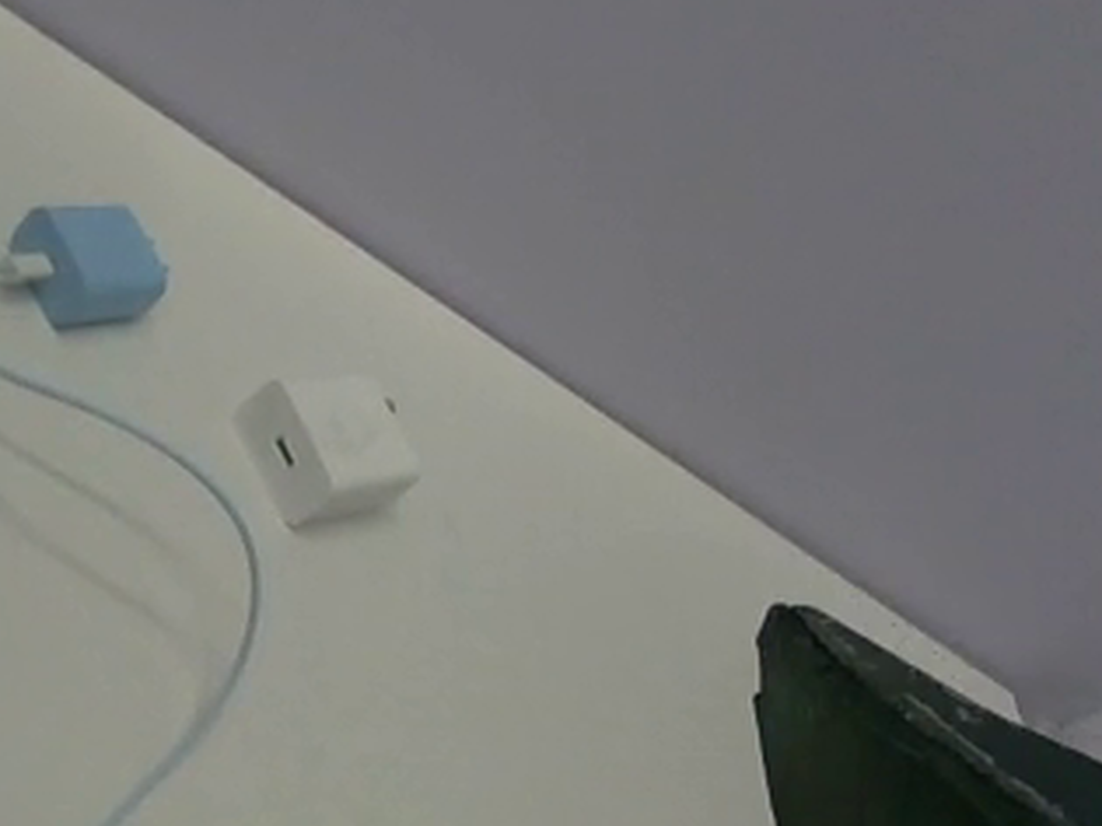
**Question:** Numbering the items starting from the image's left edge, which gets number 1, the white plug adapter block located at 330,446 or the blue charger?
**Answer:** the blue charger

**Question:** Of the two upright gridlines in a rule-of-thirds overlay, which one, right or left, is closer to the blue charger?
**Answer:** left

